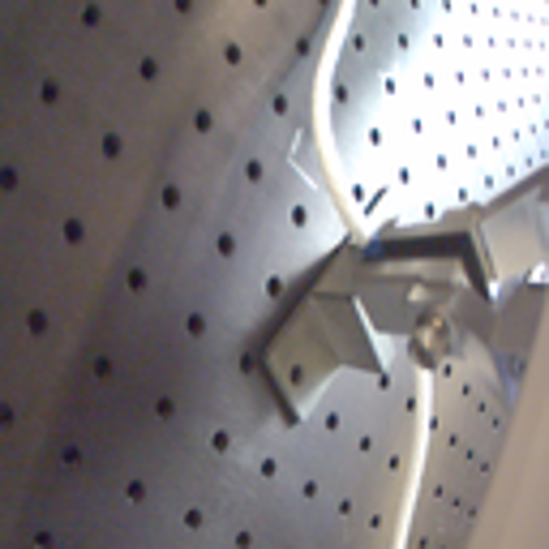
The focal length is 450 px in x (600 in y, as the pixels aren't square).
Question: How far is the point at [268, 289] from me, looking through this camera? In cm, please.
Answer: 18 cm

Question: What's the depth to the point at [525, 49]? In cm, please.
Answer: 31 cm

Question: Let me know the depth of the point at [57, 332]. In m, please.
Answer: 0.13 m

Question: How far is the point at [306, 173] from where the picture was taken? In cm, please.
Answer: 18 cm

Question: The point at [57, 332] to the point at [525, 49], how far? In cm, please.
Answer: 36 cm

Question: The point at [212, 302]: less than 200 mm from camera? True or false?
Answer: true

